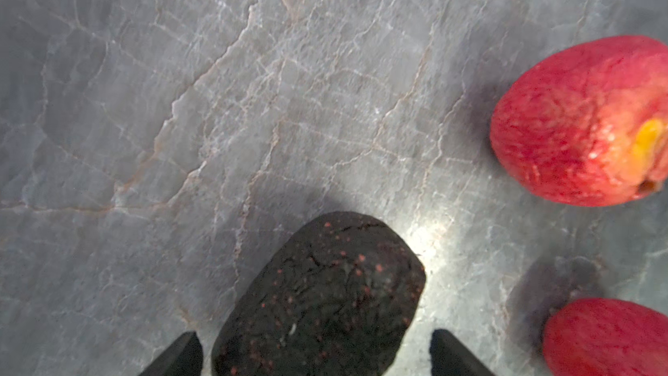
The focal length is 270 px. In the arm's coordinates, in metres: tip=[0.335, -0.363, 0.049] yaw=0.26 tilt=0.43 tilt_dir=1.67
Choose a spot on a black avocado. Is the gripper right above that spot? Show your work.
Black avocado: at (312, 332)
Where the gripper would land: (306, 350)
Error right in the image ≈ 0.000 m
Error up in the image ≈ 0.013 m
Image right, in the arm's axes = (cos(yaw), sin(yaw)) = (cos(0.26), sin(0.26)) = (0.966, 0.257)
Image up, in the arm's axes = (-sin(yaw), cos(yaw)) = (-0.257, 0.966)
Move = error right · image right + error up · image up = 0.000 · (0.966, 0.257) + 0.013 · (-0.257, 0.966) = (-0.003, 0.013) m
Target = tip + move = (0.335, -0.363) + (-0.003, 0.013) = (0.332, -0.350) m
Distance to move = √((-0.003)² + 0.013²) = 0.013 m
Lined up (within 0.02 m)? 0.013 < 0.02, so yes
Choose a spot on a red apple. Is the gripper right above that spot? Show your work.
Red apple: at (592, 122)
Where the gripper would land: (306, 350)
Error right in the image ≈ 0.085 m
Error up in the image ≈ 0.071 m
Image right, in the arm's axes = (cos(yaw), sin(yaw)) = (cos(0.26), sin(0.26)) = (0.966, 0.257)
Image up, in the arm's axes = (-sin(yaw), cos(yaw)) = (-0.257, 0.966)
Move = error right · image right + error up · image up = 0.085 · (0.966, 0.257) + 0.071 · (-0.257, 0.966) = (0.064, 0.090) m
Target = tip + move = (0.335, -0.363) + (0.064, 0.090) = (0.399, -0.273) m
Distance to move = √(0.064² + 0.090²) = 0.110 m
Lined up (within 0.02 m)? 0.110 ≥ 0.02, so no
